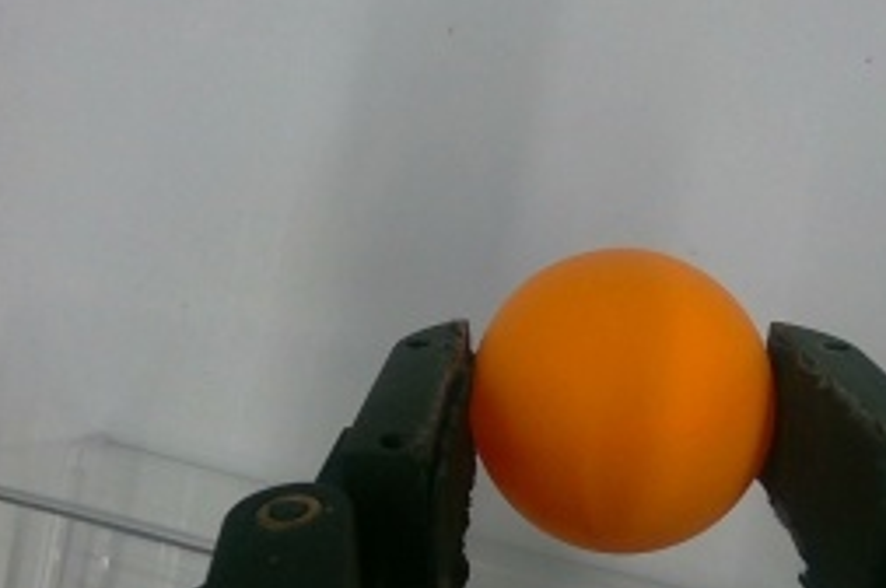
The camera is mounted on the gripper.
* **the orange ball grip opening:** 3.4 cm.
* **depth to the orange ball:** 7.9 cm.
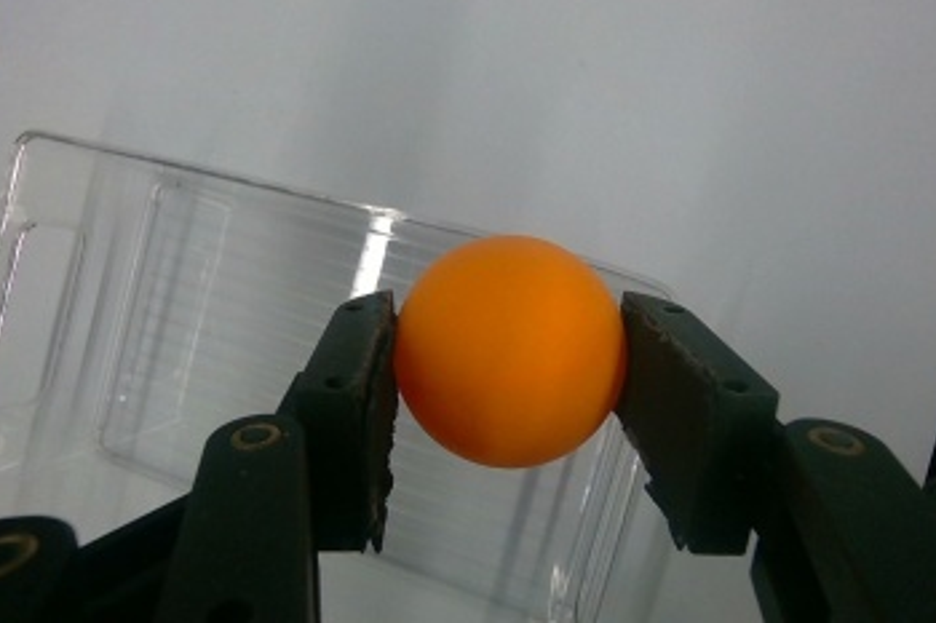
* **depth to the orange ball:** 7.8 cm.
